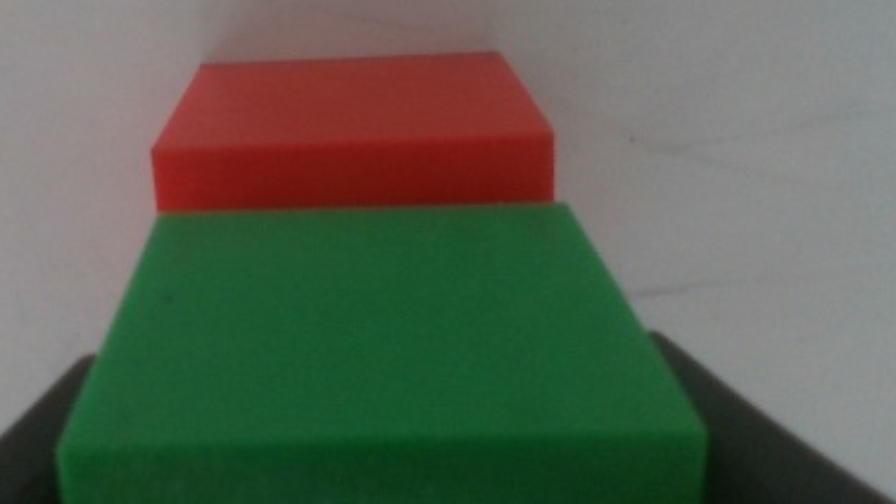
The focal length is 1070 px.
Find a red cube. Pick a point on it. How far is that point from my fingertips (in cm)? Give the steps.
Where the fingertips would meet: pixel (382, 438), depth: about 11.9 cm
Red cube: pixel (352, 134), depth: about 13.7 cm
Forward = object depth - fingertip depth = 13.7 - 11.9 = 1.8 cm
Right of the fingertips: about -0.3 cm
Down from the fingertips: about -3.4 cm
Straight-line distance = sqrt(forward^2 + right^2 + down^2) = sqrt(1.8^2 + (-0.3)^2 + (-3.4)^2) = 3.9 cm
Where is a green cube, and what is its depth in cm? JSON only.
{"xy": [383, 383], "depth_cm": 9.3}
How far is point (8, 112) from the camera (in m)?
0.177
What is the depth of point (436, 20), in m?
0.174
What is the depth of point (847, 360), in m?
0.192
